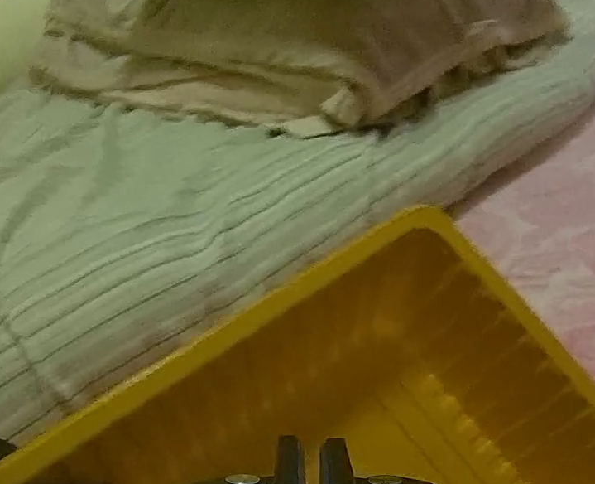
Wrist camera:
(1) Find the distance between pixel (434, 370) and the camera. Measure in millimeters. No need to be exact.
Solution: about 319 mm
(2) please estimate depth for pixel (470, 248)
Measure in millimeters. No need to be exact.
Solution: about 296 mm
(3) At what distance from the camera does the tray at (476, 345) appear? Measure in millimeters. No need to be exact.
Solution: about 299 mm
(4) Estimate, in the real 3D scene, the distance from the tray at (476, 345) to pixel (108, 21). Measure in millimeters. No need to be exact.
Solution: about 780 mm
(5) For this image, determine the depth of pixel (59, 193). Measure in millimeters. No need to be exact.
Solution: about 534 mm
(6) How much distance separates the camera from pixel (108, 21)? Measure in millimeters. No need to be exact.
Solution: about 865 mm
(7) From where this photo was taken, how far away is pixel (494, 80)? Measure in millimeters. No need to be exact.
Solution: about 706 mm
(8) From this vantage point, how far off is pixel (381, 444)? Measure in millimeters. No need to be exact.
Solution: about 297 mm
